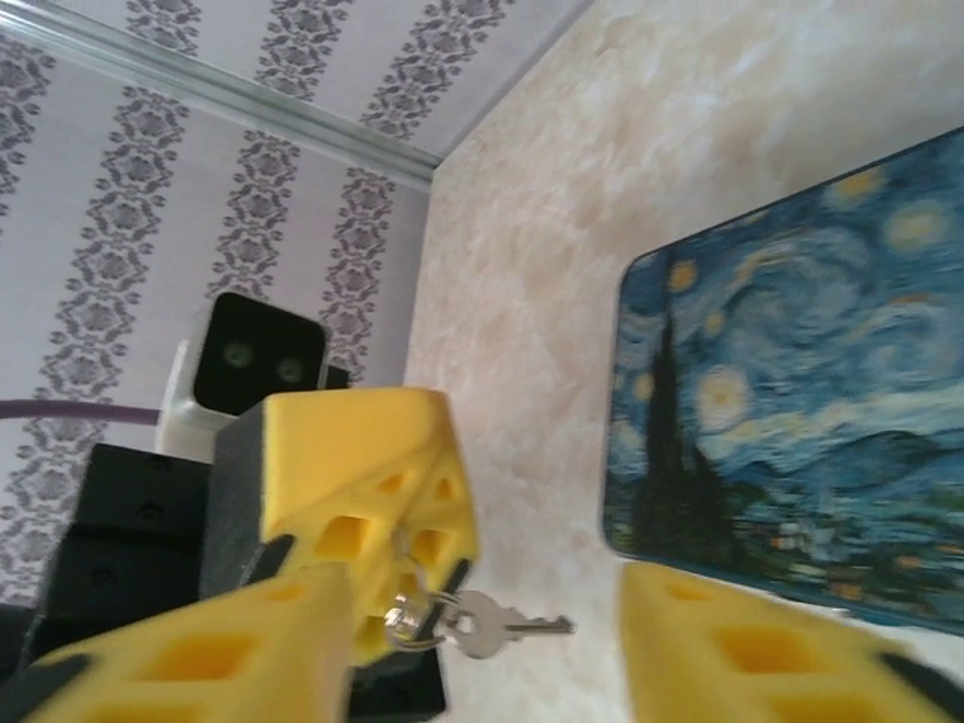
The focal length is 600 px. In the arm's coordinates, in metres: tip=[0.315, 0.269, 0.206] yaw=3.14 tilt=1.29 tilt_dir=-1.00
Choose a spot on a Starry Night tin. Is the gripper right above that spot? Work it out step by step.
Starry Night tin: at (799, 437)
Spot straight below the gripper: (914, 618)
Offset right in the picture ≈ -0.016 m
Offset up in the picture ≈ 0.052 m
Picture right, in the arm's axes = (cos(yaw), sin(yaw)) = (cos(3.14), sin(3.14)) = (-1.000, 0.002)
Picture up, in the arm's axes = (-sin(yaw), cos(yaw)) = (-0.002, -1.000)
Move = offset right × picture right + offset up × picture up = -0.016 × (-1.000, 0.002) + 0.052 × (-0.002, -1.000) = (0.016, -0.052) m
Goal = tip + move = (0.315, 0.269) + (0.016, -0.052) = (0.331, 0.217) m
Distance to move = √(0.016² + (-0.052)²) = 0.054 m
Lined up (within 0.02 m)? 0.054 ≥ 0.02, so no
